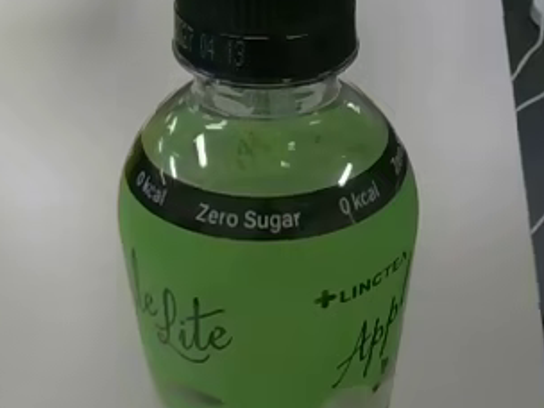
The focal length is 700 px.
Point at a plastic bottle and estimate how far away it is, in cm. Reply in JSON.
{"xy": [267, 269], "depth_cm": 12.5}
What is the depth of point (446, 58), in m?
0.538
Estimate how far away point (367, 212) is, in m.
0.128
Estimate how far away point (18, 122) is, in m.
0.458
